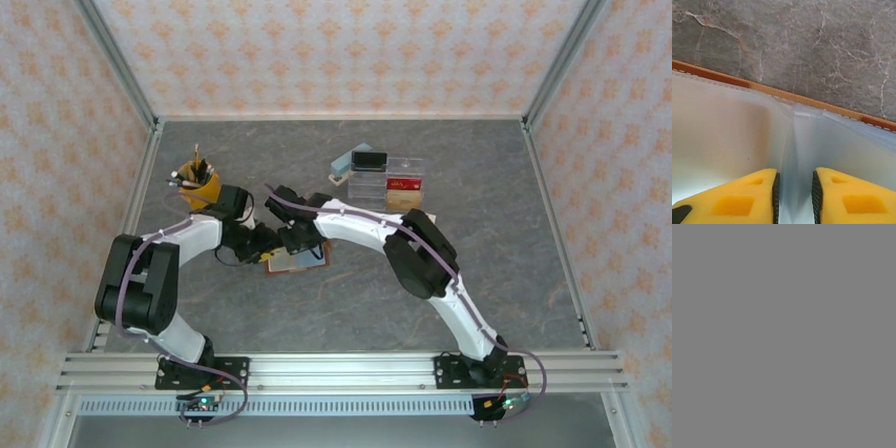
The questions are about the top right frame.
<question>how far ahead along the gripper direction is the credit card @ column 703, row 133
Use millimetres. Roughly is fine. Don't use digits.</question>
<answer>Nine millimetres</answer>
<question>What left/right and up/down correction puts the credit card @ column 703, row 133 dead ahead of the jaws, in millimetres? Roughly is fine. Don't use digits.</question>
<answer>Left: thirty-seven millimetres, up: fifteen millimetres</answer>
